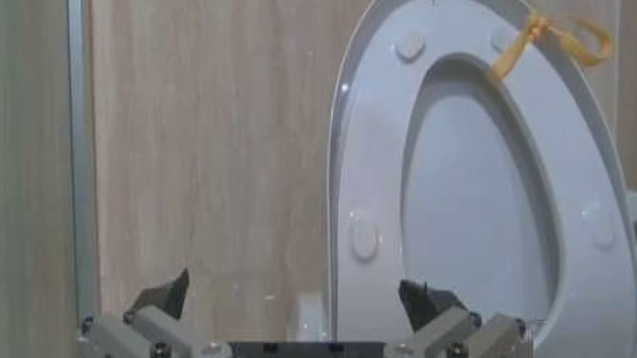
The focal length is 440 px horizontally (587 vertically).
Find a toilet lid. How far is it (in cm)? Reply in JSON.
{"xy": [469, 179], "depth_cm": 60.9}
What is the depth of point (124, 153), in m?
0.862
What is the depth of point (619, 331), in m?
0.533
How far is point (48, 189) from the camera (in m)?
0.792
